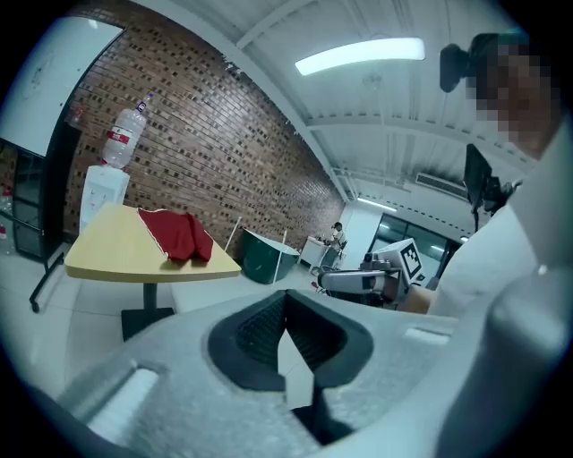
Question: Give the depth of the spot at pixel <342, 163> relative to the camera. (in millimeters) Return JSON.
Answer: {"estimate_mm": 3225}

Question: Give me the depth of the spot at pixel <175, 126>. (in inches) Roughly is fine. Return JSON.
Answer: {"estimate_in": 36}

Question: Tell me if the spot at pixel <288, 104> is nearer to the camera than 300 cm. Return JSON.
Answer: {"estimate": true}

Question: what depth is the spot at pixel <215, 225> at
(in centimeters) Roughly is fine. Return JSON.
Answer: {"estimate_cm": 165}

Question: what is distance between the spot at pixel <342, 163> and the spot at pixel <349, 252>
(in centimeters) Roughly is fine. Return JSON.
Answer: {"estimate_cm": 299}

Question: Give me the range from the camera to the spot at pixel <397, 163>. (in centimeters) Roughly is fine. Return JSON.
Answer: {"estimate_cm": 214}

